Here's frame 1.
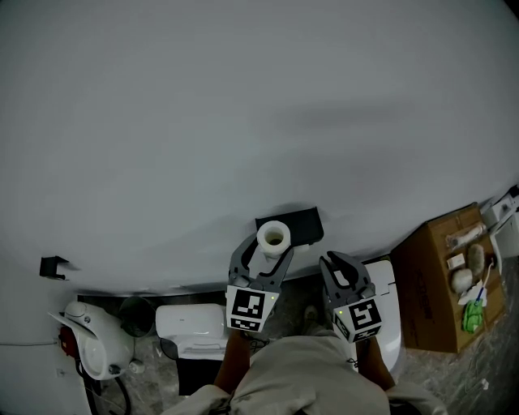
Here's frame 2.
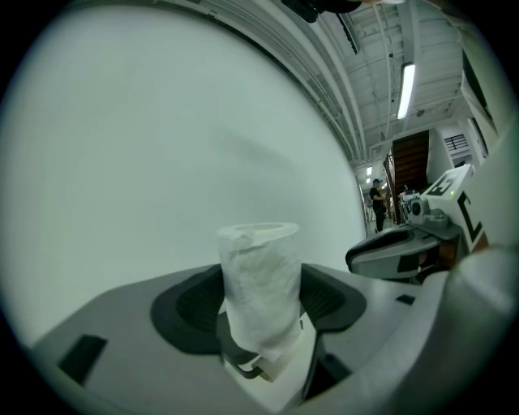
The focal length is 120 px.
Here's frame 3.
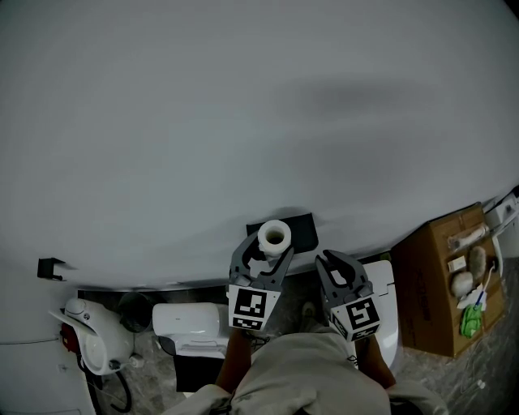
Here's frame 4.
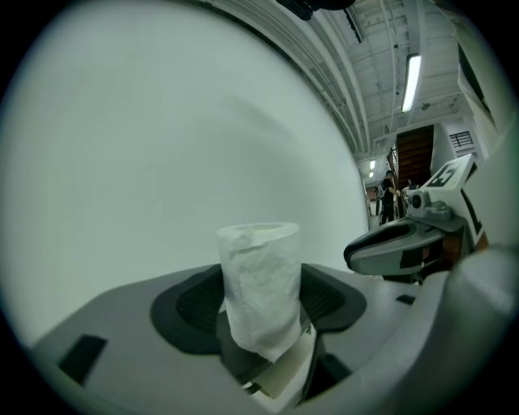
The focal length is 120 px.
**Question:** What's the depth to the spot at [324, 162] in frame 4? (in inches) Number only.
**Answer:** 22

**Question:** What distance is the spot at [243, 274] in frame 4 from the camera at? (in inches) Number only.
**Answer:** 3

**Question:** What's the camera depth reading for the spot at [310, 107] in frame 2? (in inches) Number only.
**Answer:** 41

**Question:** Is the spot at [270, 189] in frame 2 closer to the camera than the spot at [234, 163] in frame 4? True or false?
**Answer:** false

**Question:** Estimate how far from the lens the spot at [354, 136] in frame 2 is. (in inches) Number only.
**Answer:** 66

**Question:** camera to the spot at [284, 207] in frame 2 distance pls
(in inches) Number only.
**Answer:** 13

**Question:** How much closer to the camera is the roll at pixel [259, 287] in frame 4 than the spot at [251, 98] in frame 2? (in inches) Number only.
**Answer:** 11

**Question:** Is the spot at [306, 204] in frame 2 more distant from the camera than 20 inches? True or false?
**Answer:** false

